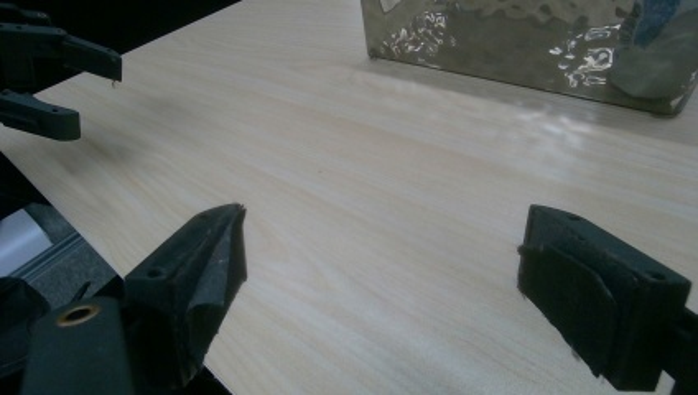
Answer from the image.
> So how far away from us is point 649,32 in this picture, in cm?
approx. 20.8 centimetres
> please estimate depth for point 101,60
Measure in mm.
approx. 287 millimetres
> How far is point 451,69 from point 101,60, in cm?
approx. 29.1 centimetres
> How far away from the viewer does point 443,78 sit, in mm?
approx. 314 millimetres
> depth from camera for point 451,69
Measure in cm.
approx. 30.9 centimetres
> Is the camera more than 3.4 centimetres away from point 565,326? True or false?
true
